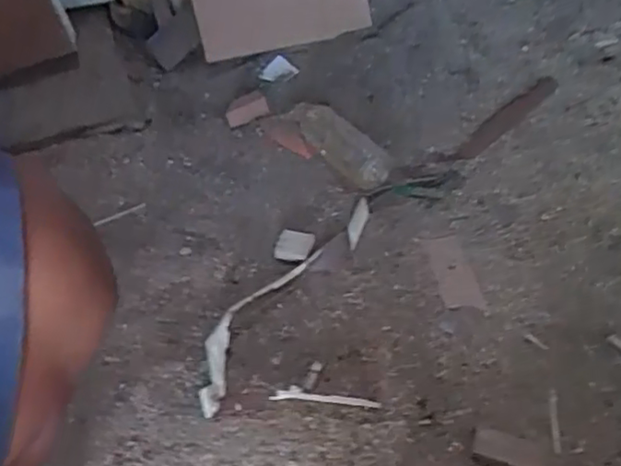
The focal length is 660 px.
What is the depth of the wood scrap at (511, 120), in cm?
93.1
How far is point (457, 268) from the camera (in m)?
0.763
